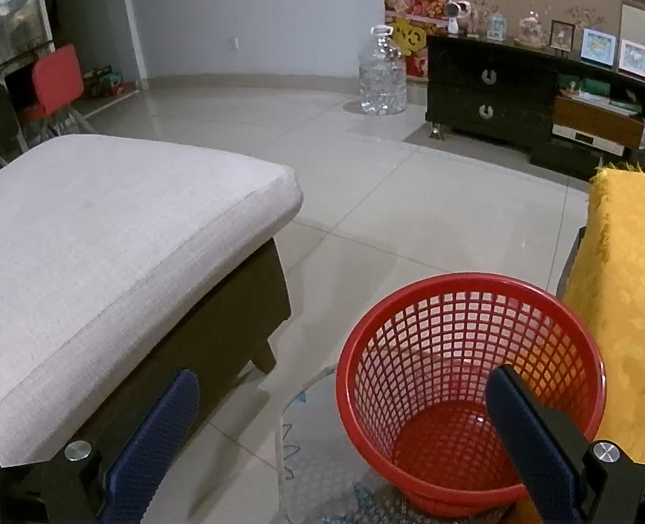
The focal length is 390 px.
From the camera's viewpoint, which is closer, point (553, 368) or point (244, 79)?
point (553, 368)

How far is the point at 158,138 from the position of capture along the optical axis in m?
1.97

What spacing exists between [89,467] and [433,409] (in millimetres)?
423

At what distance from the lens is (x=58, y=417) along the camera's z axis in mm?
288

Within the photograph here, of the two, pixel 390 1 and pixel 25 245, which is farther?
pixel 390 1

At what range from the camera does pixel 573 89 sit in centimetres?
111.5

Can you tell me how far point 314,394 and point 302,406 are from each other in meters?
0.02

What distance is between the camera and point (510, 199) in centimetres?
114.5

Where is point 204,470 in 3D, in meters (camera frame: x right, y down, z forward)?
(-0.216, 0.373, 0.613)

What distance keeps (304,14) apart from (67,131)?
5.431 feet

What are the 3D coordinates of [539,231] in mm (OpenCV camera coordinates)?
(629, -91, 1014)

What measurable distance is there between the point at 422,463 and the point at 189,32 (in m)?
3.09

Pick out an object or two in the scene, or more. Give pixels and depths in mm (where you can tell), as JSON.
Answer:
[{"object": "pale cushioned seat", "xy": [54, 251], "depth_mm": 402}, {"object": "clear plastic tub", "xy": [340, 518]}, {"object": "red basket", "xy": [468, 353], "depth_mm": 383}]

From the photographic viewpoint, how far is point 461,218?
1.09 metres

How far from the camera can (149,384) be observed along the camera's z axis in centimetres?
42.9

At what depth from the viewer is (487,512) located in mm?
315

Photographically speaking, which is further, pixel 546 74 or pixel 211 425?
pixel 546 74

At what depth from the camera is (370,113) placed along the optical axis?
5.878 feet
